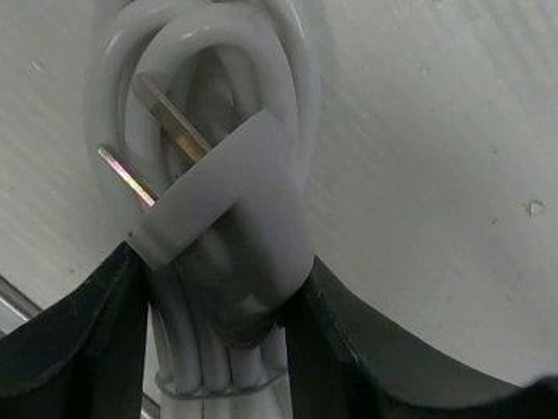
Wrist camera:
Query: Report the point-to-point distance between the surface at (220, 311) and the surface at (190, 217). Use millimeters. Digits only.
Result: 24
Query: From where this photo was taken, how far away is the surface at (220, 311), in millimeters? Digits only.
Result: 134
Query: Can you tell how far the surface at (499, 99) is from the camera, in millimeters? Digits only.
Result: 139
Query: Who's farther from the camera here, the surface at (453, 342) or the surface at (253, 24)?
Result: surface at (453, 342)
Query: Calculate the distance from the surface at (499, 99) to the surface at (5, 132). Use millimeters. Digits only.
Result: 112
Query: What depth does the camera see the surface at (408, 104) at, in millimeters? Digits only.
Result: 138
